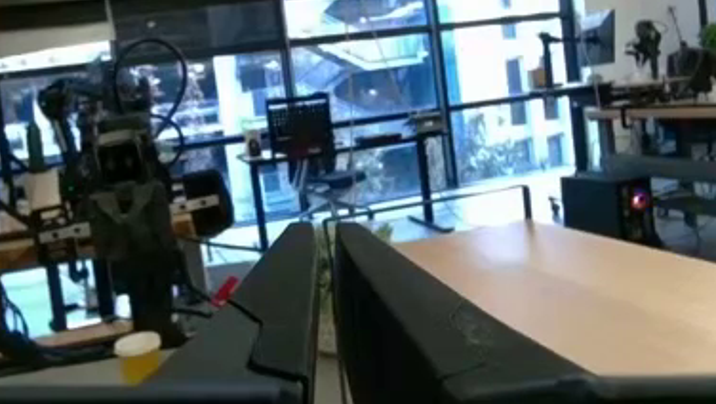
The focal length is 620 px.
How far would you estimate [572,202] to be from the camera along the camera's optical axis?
12.997 feet

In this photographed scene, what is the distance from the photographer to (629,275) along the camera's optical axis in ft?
1.30

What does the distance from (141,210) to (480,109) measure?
3.91m

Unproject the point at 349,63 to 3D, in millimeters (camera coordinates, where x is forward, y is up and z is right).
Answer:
(4006, 897, -65)

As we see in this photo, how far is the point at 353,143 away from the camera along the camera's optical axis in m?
4.00

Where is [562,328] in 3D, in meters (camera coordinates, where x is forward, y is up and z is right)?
(0.322, -0.061, 0.097)

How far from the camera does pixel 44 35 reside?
11.324 ft

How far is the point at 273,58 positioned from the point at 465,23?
4.271ft

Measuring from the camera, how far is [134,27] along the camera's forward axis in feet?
11.82

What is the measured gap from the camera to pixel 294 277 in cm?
8.3

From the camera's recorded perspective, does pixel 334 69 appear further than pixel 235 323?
Yes

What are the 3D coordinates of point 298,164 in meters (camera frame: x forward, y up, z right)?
(3.832, 0.232, -0.381)

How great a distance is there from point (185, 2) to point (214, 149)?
0.93m

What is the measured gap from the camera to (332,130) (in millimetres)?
3752

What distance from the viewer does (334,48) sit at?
156.26 inches

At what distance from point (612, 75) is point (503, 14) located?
84.6 cm

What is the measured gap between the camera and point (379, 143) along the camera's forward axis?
4.00 m

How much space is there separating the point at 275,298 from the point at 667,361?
25.3 centimetres

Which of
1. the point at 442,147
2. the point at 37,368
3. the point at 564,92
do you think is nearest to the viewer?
the point at 37,368

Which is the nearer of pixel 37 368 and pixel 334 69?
pixel 37 368

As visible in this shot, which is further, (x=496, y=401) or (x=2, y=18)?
(x=2, y=18)

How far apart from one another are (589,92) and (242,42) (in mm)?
2055

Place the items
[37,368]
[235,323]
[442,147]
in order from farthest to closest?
[442,147] → [37,368] → [235,323]
